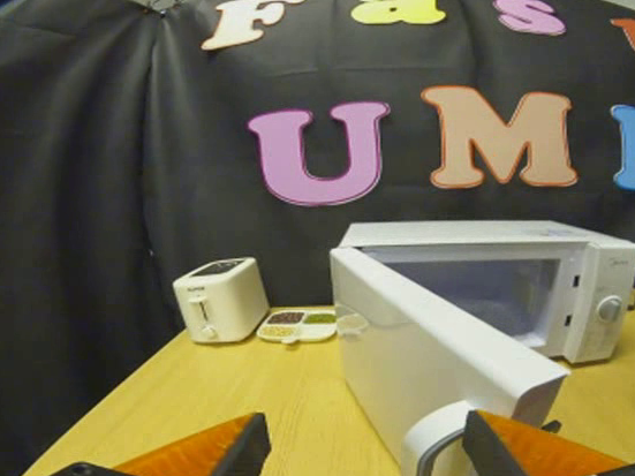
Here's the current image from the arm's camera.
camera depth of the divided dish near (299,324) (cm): 75.1
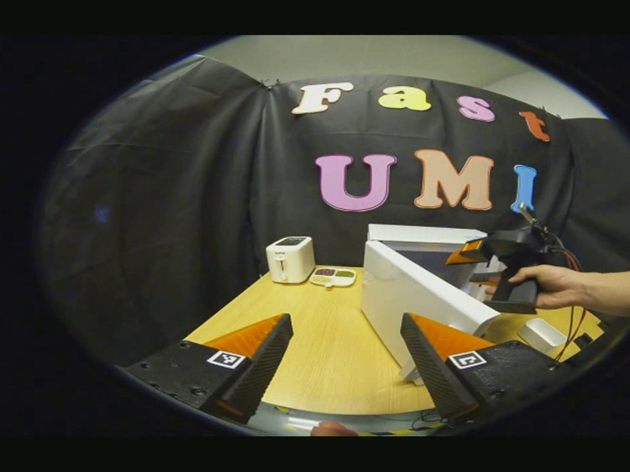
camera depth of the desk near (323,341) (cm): 40.8
